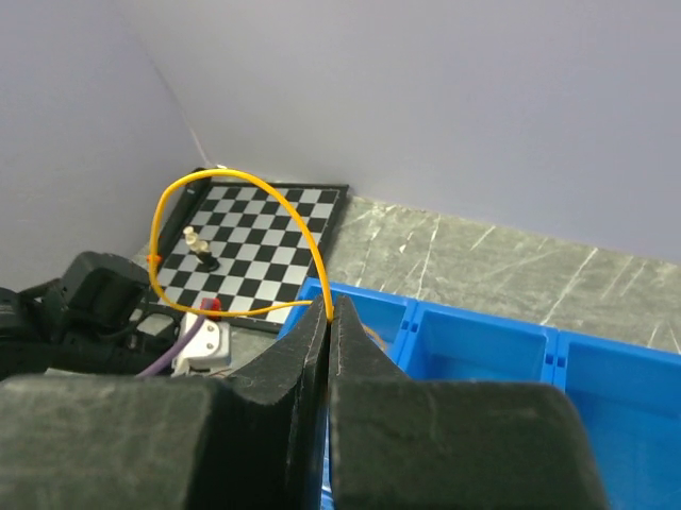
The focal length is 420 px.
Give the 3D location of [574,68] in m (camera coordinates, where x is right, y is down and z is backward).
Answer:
(0.245, -0.201, -0.451)

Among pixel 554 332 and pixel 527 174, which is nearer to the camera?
pixel 554 332

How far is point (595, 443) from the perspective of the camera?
458 millimetres

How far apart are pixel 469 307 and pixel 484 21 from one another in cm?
36.4

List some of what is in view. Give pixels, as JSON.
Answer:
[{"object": "yellow cable", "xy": [158, 220]}]

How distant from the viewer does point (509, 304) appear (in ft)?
1.930

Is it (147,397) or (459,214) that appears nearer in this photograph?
(147,397)

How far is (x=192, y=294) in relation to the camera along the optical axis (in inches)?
27.84

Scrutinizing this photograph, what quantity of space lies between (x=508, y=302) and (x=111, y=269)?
0.494 metres

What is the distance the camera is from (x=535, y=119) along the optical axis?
515 millimetres

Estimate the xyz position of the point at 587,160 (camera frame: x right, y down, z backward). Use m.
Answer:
(0.301, -0.116, -0.522)

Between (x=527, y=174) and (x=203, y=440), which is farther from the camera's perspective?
(x=527, y=174)

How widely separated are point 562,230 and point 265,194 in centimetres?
53.1

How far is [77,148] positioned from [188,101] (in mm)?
228

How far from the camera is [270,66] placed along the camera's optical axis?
66.4 centimetres

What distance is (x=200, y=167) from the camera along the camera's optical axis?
0.984 meters

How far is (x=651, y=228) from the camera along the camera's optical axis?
548 millimetres

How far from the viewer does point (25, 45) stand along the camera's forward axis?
637mm
